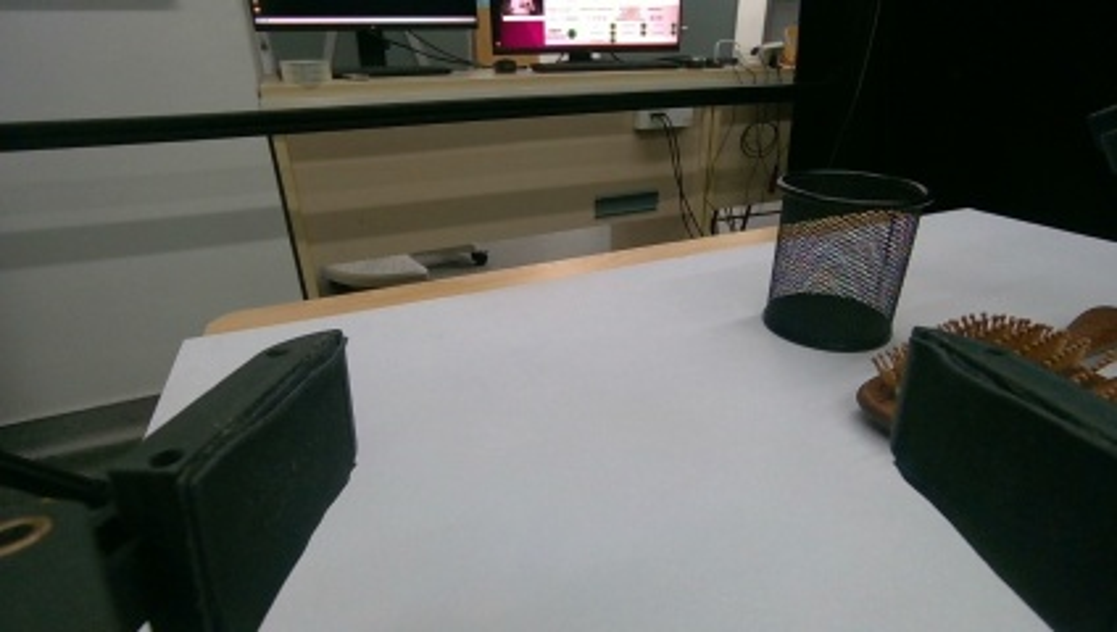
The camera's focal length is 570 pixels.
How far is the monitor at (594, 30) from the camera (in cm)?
182.8
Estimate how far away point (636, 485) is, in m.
0.26
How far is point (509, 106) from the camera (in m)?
1.13
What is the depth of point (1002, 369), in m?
0.07
